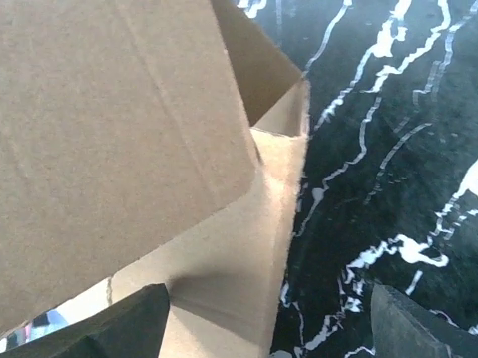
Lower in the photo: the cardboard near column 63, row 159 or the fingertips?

the fingertips

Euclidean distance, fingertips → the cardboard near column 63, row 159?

8.2 cm

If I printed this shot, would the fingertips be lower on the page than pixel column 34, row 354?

no

